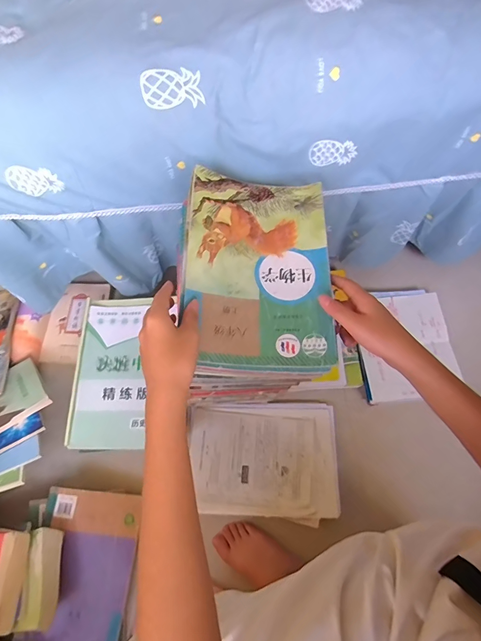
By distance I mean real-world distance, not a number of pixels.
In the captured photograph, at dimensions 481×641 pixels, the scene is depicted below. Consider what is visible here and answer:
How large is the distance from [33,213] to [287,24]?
0.45 meters

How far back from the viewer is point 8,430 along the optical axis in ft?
2.30

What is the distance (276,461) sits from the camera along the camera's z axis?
74.2 cm

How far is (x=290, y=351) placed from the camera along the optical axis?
42.7cm

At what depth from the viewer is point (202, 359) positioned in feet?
1.33

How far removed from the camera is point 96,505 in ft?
2.36

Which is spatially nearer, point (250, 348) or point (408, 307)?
point (250, 348)

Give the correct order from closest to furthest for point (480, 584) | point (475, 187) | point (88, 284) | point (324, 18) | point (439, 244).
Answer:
1. point (480, 584)
2. point (324, 18)
3. point (475, 187)
4. point (439, 244)
5. point (88, 284)

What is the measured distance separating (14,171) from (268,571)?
2.570ft

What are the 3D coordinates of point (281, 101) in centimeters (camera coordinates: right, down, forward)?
(5.4, -29.0, 47.3)

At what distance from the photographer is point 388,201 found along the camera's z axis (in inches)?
25.34

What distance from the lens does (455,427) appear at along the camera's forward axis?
1.252ft

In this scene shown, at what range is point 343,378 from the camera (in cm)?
78.7

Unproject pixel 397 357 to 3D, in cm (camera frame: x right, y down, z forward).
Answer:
(17.0, 3.9, 38.6)

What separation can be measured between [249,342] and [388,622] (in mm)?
322

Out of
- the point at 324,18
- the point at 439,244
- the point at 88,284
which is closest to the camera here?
the point at 324,18

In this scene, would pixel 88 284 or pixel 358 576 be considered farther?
pixel 88 284

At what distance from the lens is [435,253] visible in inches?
33.24

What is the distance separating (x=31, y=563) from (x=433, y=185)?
37.65 inches

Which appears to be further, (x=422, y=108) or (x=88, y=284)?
(x=88, y=284)

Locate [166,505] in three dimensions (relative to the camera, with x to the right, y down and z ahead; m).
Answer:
(-0.058, 0.144, 0.279)

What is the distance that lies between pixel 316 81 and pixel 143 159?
254 mm

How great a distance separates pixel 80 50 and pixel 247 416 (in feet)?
2.21
